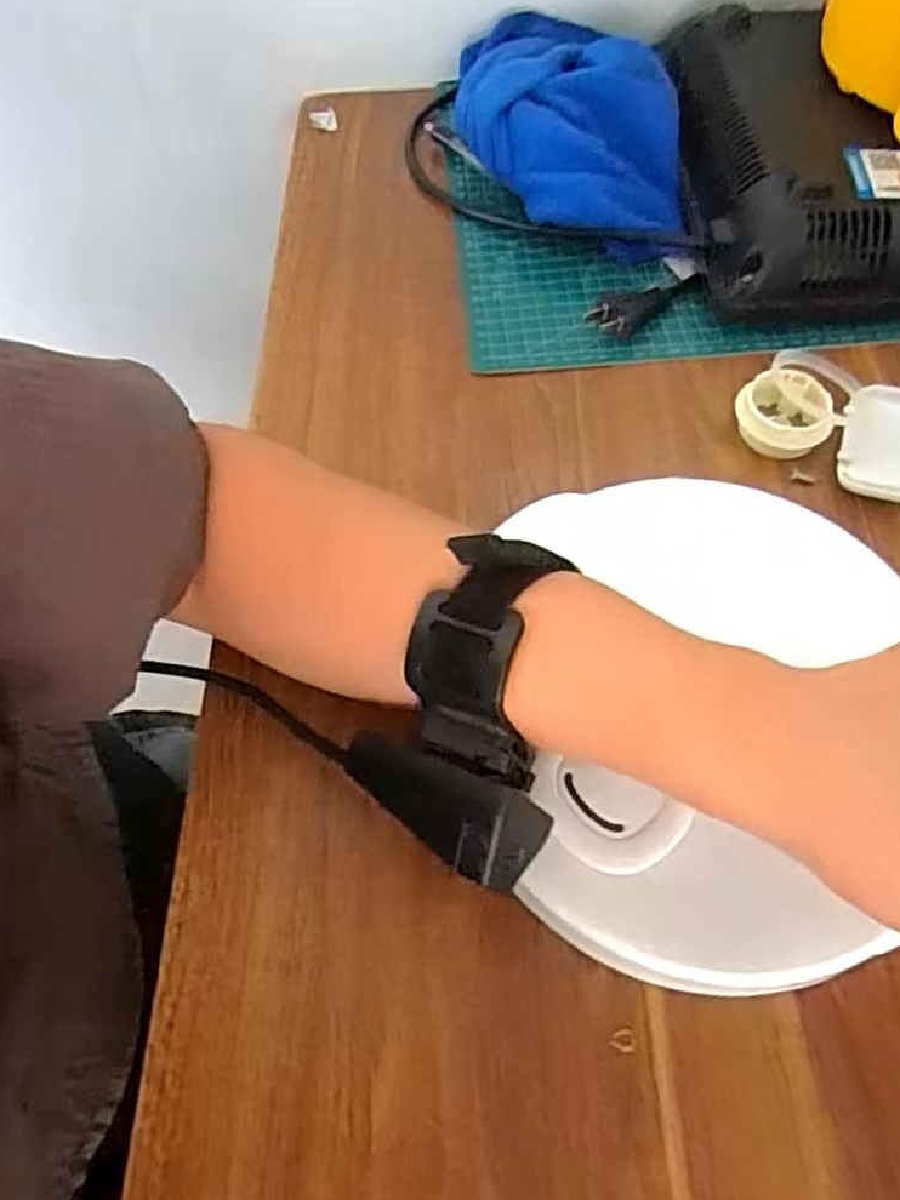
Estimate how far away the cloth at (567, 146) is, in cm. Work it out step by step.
Endpoints: (567, 21), (567, 229)
Actual span ~ 13.3 cm
Span in the image = 229 - 21 = 208 px
Focal length ~ 850 px
Depth = focal length * actual span / span in the image = 850 * 13.3 / 208 = 54.4 cm
